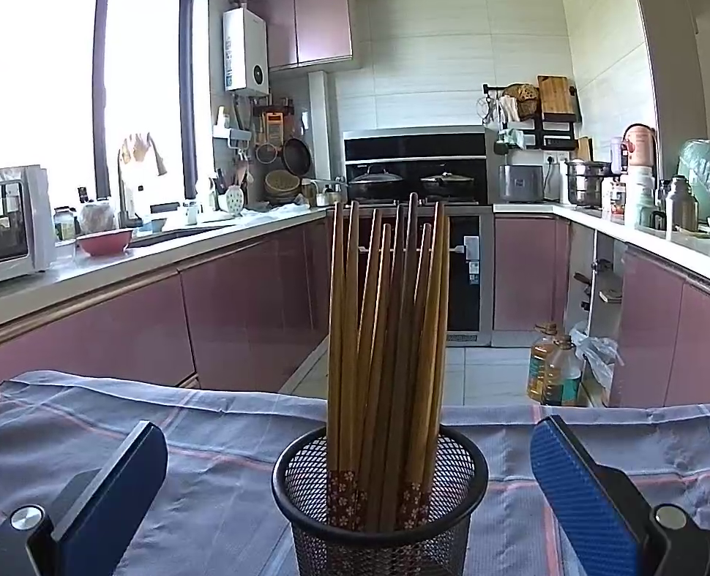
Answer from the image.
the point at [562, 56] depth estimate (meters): 2.4
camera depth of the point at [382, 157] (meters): 2.8
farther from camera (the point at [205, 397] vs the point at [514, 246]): point at [514, 246]
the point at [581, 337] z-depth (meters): 1.7
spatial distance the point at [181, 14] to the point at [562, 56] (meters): 2.4
